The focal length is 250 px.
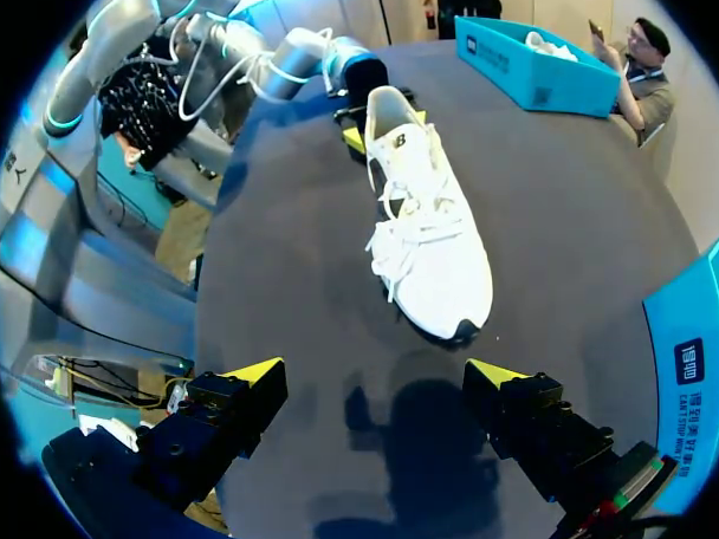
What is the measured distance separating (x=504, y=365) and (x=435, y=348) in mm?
75

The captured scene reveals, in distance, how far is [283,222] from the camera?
0.349 meters

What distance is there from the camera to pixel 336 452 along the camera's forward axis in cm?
21.0

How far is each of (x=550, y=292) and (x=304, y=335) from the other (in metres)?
0.284

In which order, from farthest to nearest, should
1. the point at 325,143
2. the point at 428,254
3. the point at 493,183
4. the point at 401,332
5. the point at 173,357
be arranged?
the point at 173,357, the point at 325,143, the point at 493,183, the point at 401,332, the point at 428,254

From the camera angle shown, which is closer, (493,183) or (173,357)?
(493,183)

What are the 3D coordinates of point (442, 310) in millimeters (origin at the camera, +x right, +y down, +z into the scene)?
(71, 35, 202)

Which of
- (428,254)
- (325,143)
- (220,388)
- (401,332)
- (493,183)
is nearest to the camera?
(220,388)

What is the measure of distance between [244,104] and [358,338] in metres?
2.418

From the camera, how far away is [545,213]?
0.253 metres

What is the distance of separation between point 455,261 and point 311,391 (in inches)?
7.83

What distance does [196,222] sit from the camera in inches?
67.07

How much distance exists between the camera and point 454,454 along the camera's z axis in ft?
0.595

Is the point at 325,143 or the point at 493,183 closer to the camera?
the point at 493,183

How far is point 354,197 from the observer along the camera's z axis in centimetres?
33.3

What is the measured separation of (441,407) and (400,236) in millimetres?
169

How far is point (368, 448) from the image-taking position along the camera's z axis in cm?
20.5

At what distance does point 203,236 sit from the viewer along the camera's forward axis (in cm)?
159.0

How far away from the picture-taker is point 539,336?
0.204 metres

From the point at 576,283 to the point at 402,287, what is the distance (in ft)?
0.705

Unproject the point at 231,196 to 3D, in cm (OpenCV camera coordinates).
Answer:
(-24.7, -13.9, 41.8)

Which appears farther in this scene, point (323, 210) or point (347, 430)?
point (323, 210)

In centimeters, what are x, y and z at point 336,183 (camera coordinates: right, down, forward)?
(-3.5, -12.7, 35.4)
